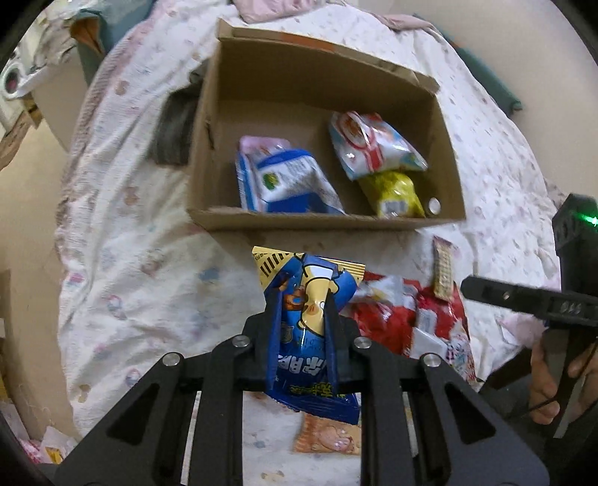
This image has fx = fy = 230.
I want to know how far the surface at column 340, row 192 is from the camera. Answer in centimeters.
27.5 cm.
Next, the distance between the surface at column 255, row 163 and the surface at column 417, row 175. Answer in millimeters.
226 mm.
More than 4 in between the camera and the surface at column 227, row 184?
Yes.
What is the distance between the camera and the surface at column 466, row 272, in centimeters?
28.4 cm.
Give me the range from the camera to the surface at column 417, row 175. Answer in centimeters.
29.1 cm.
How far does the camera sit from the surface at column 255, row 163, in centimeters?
20.7 cm.
